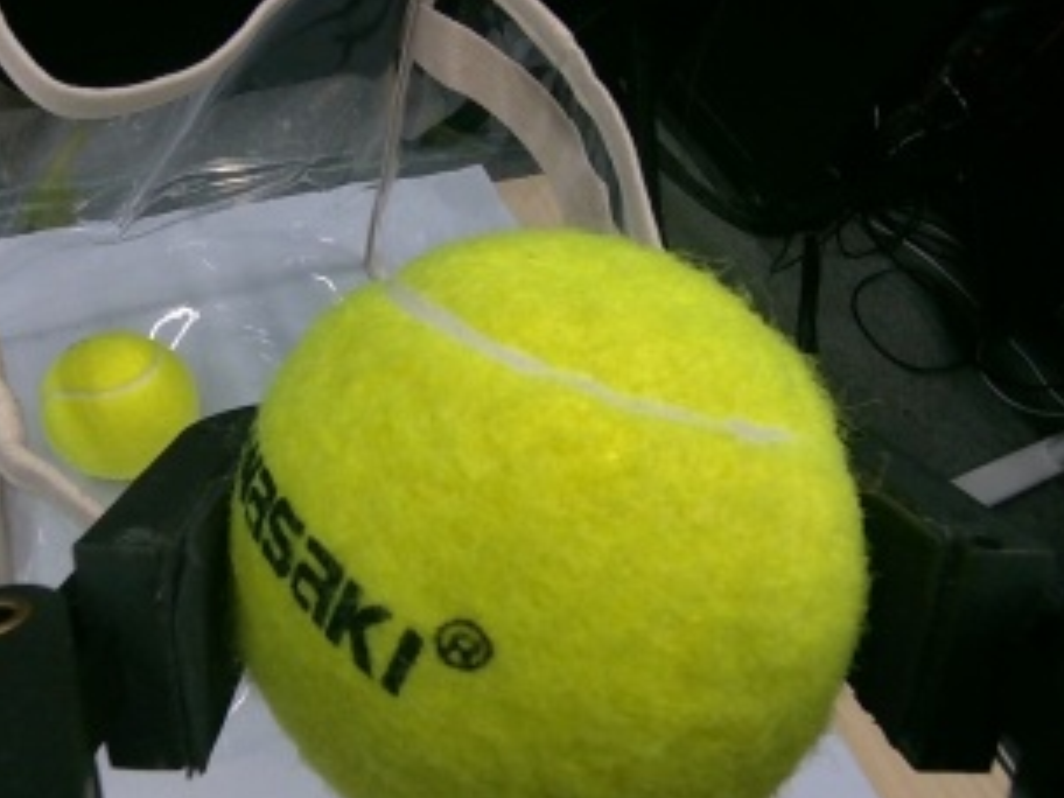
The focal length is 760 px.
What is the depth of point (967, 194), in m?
1.614
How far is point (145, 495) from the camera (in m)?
0.076
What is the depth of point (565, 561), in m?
0.058
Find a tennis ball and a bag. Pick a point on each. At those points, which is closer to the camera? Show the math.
Tennis ball: at (547, 544), depth: about 5.9 cm
Bag: at (390, 152), depth: about 38.6 cm
Comparison: 5.9 < 38.6
Closer: tennis ball
